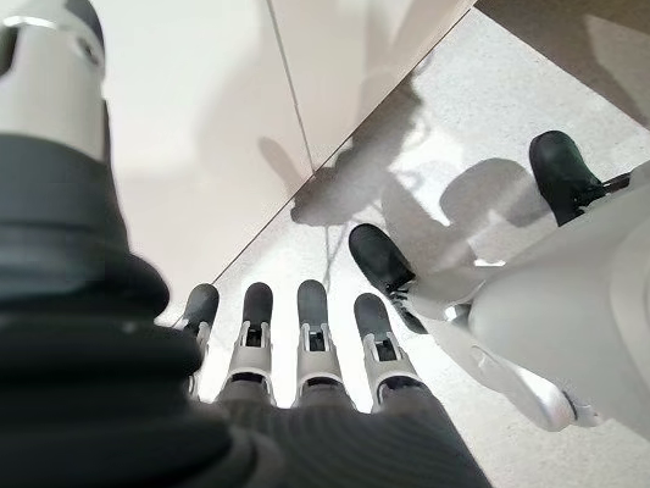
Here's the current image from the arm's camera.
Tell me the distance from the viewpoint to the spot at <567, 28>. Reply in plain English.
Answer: The depth of the spot at <567, 28> is 62.1 cm.
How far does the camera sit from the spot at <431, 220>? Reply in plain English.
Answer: The depth of the spot at <431, 220> is 60.3 cm.
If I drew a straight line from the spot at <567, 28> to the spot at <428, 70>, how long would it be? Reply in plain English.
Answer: The straight-line distance between the spot at <567, 28> and the spot at <428, 70> is 21.2 cm.
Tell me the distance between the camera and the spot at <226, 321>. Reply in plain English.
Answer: The spot at <226, 321> lies at roughly 57.9 cm from the camera.
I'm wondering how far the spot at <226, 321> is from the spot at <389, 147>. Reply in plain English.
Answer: Between the spot at <389, 147> and the spot at <226, 321>, the distance is 37.3 cm.
